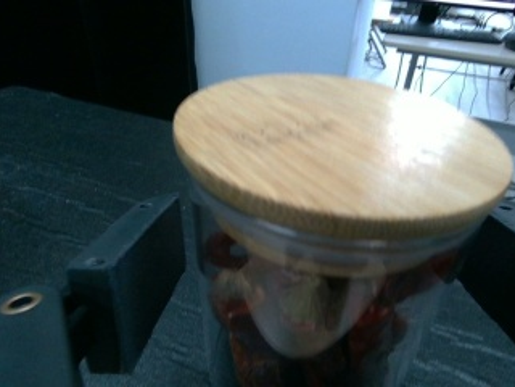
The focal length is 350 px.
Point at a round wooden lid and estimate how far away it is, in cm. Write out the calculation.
Position in the image: (348, 158)
Endpoints: (174, 130), (506, 185)
Apparent size = sqrt((506 - 174)**2 + (185 - 130)**2) = 337 px
Real size ~ 5.1 cm
Depth = focal length * real size / apparent size = 350 * 5.1 / 337 = 5.3 cm
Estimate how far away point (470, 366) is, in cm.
11.0
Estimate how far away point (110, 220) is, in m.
0.153
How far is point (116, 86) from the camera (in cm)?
126.2
